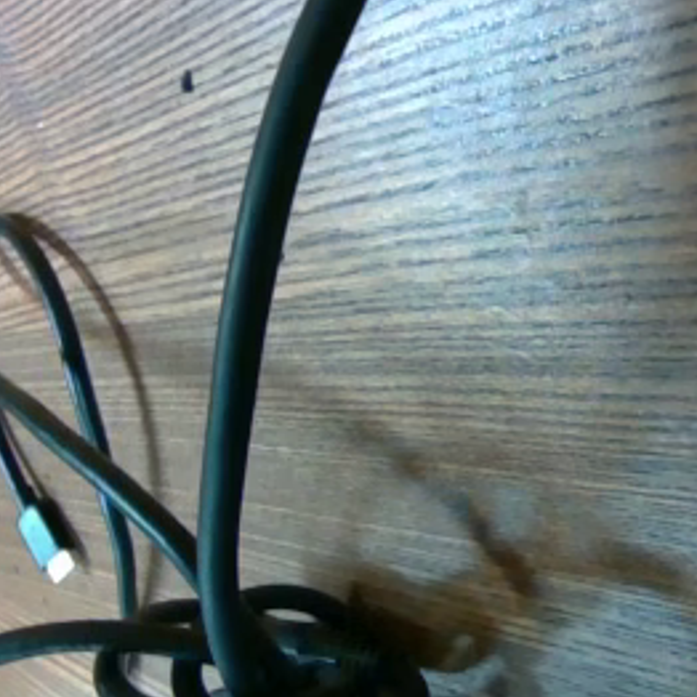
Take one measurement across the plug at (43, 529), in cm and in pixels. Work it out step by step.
Actual size: about 2.7 cm
Edges: (31, 503), (65, 572)
Size in pixels = sqrt((65 - 31)^2 + (572 - 503)^2) = 77 px
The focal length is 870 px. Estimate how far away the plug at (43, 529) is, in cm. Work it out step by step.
Distance = focal length * actual size / size in pixels = 870 * 2.7 / 77 = 30.5 cm
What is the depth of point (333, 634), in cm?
17.3
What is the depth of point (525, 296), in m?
0.13
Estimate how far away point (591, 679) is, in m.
0.15
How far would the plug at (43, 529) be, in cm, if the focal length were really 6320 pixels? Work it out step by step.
Distance = focal length * actual size / size in pixels = 6320 * 2.7 / 77 = 221.6 cm
